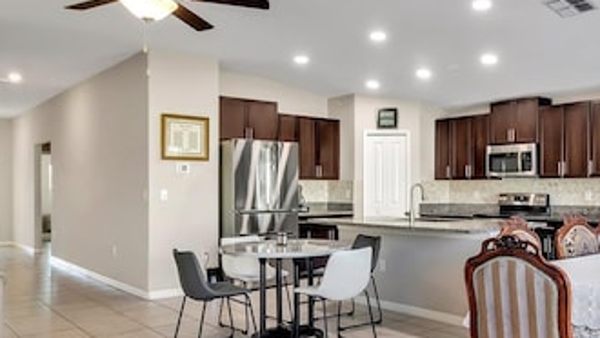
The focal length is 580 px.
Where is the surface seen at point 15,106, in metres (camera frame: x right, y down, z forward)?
(-4.60, -1.02, 10.59)

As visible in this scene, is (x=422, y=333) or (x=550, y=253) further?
(x=550, y=253)

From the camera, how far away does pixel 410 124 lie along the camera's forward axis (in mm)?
8238

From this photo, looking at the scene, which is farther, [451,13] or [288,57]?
[288,57]

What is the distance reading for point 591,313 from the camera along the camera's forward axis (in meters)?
2.39

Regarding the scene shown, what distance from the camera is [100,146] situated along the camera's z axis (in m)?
7.59

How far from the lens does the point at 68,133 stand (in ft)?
29.1

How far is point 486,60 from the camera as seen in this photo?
5654 millimetres

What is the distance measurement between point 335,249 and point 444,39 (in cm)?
215

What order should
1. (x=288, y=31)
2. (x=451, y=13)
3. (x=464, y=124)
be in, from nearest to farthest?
1. (x=451, y=13)
2. (x=288, y=31)
3. (x=464, y=124)

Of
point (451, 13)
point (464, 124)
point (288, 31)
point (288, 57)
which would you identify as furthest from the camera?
point (464, 124)

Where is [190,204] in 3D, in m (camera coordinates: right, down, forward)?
(-1.15, 0.39, 6.55)

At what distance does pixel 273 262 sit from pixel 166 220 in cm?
186

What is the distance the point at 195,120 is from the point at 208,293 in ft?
9.28

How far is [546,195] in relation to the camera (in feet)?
23.5

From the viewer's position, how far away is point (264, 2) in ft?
10.7

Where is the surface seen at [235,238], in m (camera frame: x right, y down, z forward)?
(-0.67, 0.77, 6.50)

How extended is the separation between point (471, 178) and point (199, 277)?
484cm

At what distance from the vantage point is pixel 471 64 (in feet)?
19.2

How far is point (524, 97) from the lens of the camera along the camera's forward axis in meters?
7.06

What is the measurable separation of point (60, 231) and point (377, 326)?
19.6 ft

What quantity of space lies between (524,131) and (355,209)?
254 centimetres

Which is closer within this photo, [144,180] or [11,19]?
[11,19]
